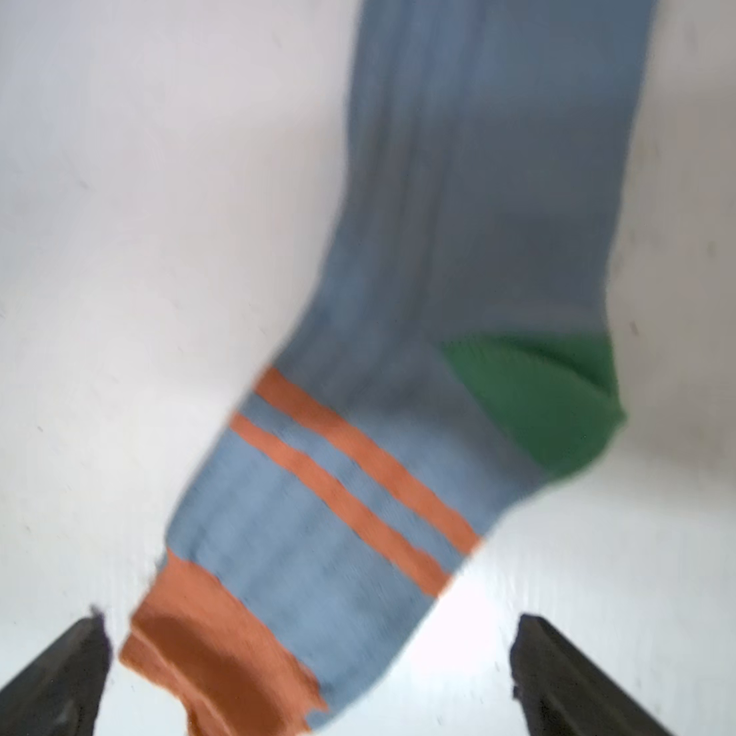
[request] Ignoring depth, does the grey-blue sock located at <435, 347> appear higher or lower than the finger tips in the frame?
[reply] higher
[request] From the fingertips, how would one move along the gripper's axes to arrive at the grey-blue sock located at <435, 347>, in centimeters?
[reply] 4.3 cm right, 3.4 cm up, 7.3 cm forward
